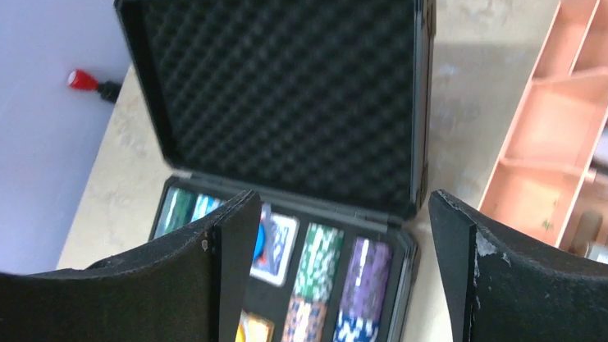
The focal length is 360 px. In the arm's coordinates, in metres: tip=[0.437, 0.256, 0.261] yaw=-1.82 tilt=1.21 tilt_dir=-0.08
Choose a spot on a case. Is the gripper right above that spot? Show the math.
Case: pixel (281, 66)
Going straight down, the gripper lands at: (439, 235)
Error right in the picture ≈ -0.115 m
Error up in the picture ≈ 0.151 m
Picture right, in the arm's axes = (cos(yaw), sin(yaw)) = (cos(-1.82), sin(-1.82)) = (-0.247, -0.969)
Picture up, in the arm's axes = (-sin(yaw), cos(yaw)) = (0.969, -0.247)
Move = error right × picture right + error up × picture up = -0.115 × (-0.247, -0.969) + 0.151 × (0.969, -0.247) = (0.175, 0.074) m
New position = tip + move = (0.437, 0.256) + (0.175, 0.074) = (0.612, 0.330) m
Distance to move = √(0.175² + 0.074²) = 0.190 m
Lined up (within 0.02 m)? 0.190 ≥ 0.02, so no
